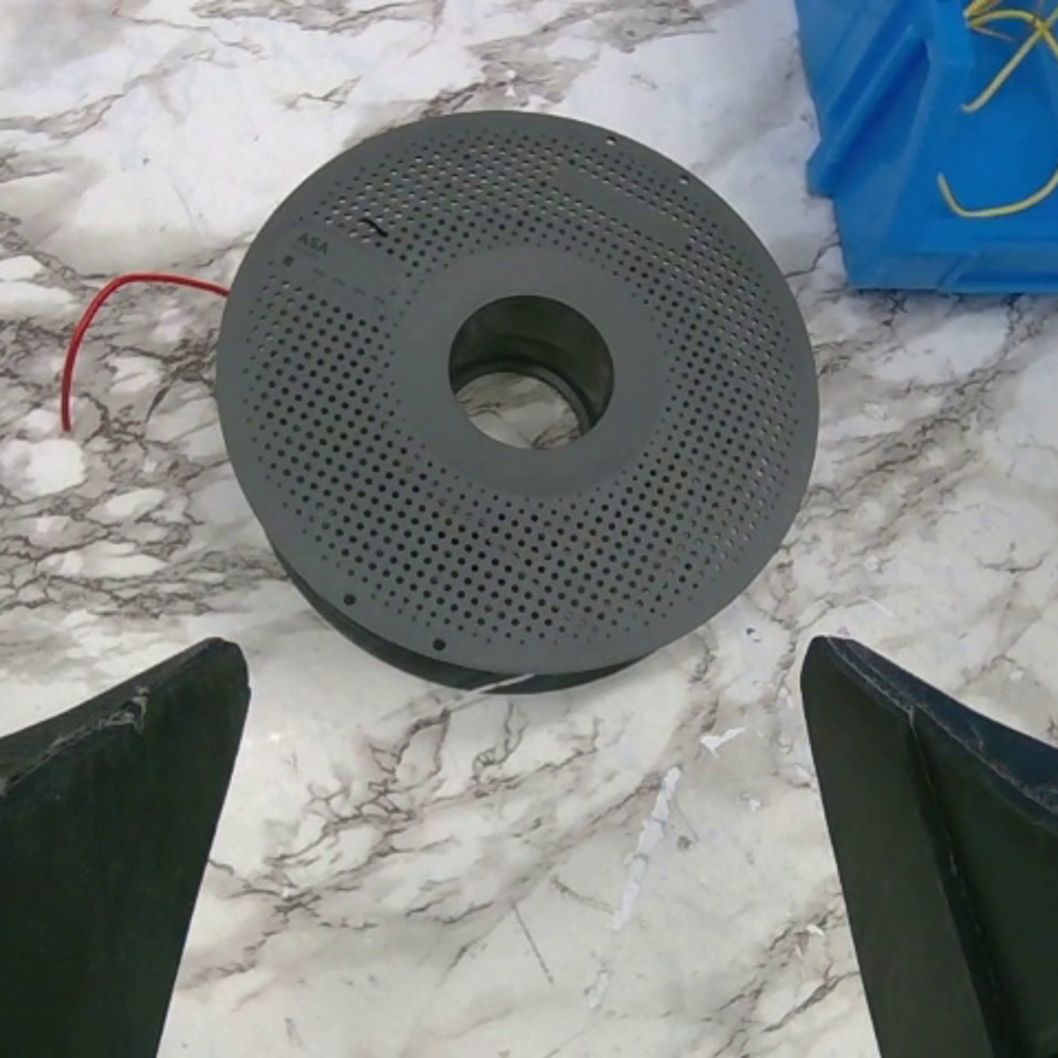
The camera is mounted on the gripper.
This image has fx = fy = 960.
### Is the black perforated spool broader than 0.4m? Return JSON.
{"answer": false}

### Considering only horizontal position, should the black perforated spool be moved right or left to be centred in the frame? Return JSON.
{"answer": "right"}

